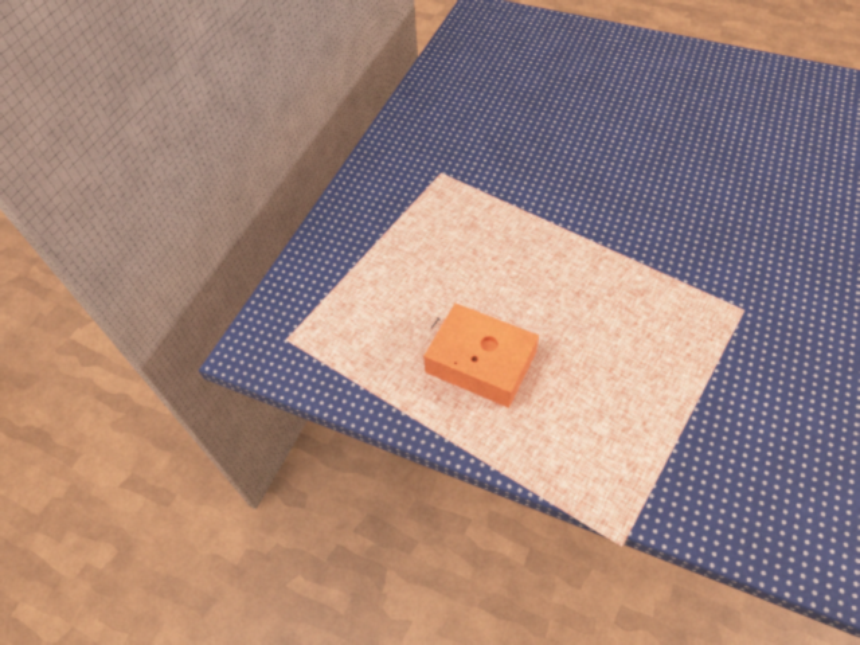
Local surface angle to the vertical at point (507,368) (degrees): 90
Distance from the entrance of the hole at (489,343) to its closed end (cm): 1
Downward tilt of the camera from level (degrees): 56
